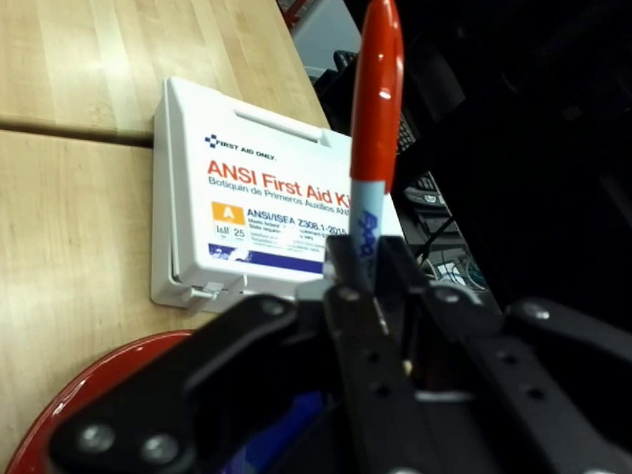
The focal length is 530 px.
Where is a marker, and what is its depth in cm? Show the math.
Pixel: (378, 81)
Edge pixels: (351, 133), (397, 136)
Size in the image = sqrt((397 - 351)^2 + (136 - 133)^2) = 46 px
Physical size: about 1.4 cm
Depth = focal length * physical size / size in the image = 530 * 1.4 / 46 = 16.1 cm
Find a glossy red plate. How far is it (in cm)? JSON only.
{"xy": [122, 361], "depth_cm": 32.9}
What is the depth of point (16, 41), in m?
0.450
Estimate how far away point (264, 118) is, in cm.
49.8
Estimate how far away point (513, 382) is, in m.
0.091
